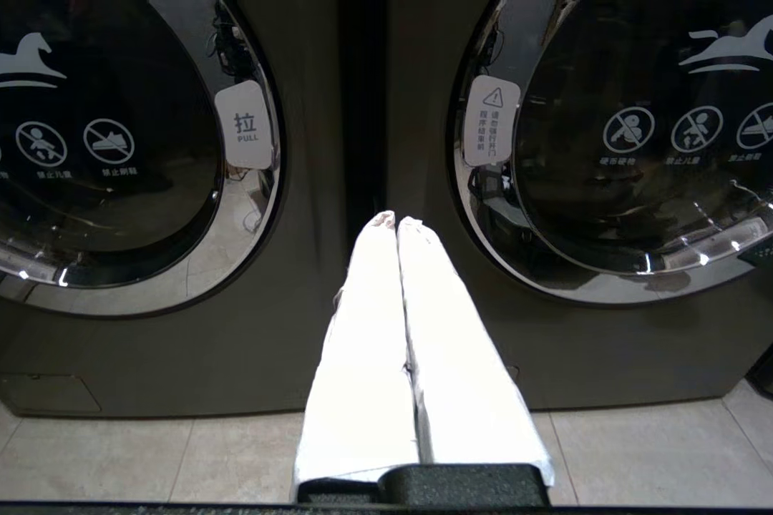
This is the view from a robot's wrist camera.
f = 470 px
How long is the white label at (242, 116) in actual size? No need to be exact. Don't use digits. nine centimetres
Would a 2 centimetres slot accommodate the white label at (242, 116) widthwise? nope
What's the z-distance of the white label at (242, 116) from the camera? No need to be exact. Don't use digits. fifty-one centimetres
